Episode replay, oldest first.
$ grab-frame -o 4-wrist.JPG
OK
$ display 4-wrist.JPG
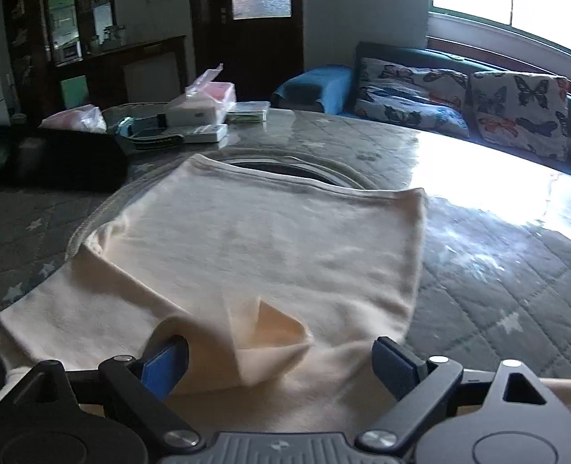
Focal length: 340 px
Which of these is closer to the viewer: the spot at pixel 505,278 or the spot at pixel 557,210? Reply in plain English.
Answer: The nearer one is the spot at pixel 505,278.
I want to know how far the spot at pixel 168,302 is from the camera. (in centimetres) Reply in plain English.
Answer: I'd say 21.1 cm.
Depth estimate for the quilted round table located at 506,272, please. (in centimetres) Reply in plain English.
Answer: That's 24.3 cm.
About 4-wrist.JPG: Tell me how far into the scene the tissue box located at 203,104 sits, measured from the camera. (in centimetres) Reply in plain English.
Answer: I'd estimate 48.2 cm.
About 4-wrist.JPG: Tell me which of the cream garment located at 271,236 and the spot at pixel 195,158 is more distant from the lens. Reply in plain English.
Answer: The spot at pixel 195,158 is the farther one.
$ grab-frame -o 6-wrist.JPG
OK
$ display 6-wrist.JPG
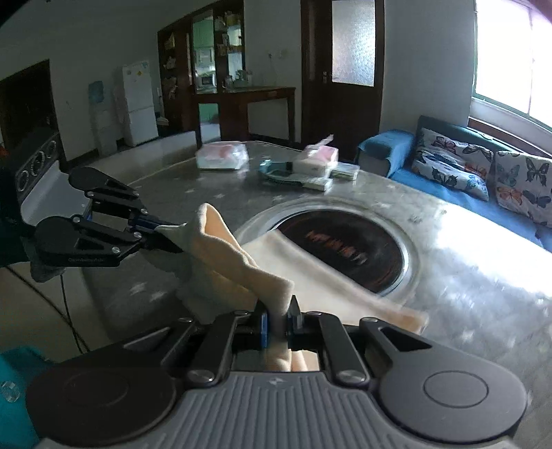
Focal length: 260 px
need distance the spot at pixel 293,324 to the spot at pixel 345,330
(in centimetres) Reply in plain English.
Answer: Straight line: 2.4 cm.
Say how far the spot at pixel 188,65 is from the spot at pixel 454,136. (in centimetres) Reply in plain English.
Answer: The distance is about 409.9 cm.
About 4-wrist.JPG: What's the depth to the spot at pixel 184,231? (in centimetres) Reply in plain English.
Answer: About 29.5 cm.
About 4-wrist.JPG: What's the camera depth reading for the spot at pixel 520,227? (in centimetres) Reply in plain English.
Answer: 29.8 cm or so.
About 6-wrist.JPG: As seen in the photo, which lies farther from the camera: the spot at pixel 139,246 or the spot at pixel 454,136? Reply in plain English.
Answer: The spot at pixel 454,136.
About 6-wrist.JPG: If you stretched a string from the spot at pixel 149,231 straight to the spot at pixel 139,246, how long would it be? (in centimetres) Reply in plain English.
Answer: About 2.1 cm.
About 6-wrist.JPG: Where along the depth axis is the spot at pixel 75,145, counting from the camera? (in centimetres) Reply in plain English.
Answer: I'd estimate 304.7 cm.
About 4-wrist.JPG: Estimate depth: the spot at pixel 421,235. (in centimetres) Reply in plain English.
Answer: It's roughly 26.8 cm from the lens.
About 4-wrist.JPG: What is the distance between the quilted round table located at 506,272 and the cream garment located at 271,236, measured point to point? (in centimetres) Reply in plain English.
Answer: It's about 20.9 cm.
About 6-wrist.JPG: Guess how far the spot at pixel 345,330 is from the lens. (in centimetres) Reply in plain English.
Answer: 8.4 cm from the camera.
